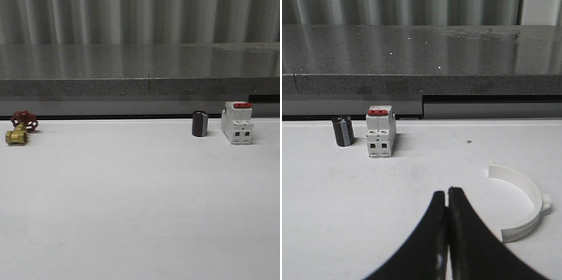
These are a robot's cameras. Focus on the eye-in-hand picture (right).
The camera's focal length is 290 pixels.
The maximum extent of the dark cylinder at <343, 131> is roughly 53 mm.
